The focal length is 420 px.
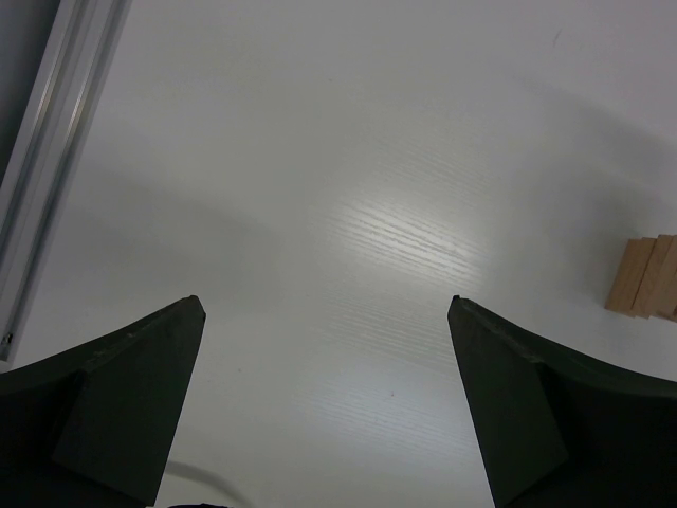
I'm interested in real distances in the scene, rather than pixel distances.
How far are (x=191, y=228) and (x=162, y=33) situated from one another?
0.492 ft

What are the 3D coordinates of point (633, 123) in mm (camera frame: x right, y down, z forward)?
(280, -126, 395)

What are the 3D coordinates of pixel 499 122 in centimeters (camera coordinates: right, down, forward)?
(14.2, -11.9, 37.1)

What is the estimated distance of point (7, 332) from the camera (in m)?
0.33

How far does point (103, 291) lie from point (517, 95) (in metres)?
0.39

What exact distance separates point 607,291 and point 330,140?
31.3cm

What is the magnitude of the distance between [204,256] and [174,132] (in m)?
0.10

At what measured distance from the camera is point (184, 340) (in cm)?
13.2

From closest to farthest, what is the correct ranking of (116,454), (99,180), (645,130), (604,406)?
(604,406), (116,454), (99,180), (645,130)

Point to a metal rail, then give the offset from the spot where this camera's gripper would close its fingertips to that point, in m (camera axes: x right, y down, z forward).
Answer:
(48, 159), offset (-0.221, -0.092, 0.169)

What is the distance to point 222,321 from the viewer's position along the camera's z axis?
13.66 inches

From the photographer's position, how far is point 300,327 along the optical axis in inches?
14.15

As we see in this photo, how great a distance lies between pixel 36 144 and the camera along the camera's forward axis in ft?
1.04

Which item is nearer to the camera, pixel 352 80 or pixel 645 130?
pixel 352 80

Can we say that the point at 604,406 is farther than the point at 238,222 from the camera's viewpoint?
No

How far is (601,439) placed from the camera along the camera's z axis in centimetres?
6.3

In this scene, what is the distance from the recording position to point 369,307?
368 millimetres

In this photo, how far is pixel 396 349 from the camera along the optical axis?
1.238 ft
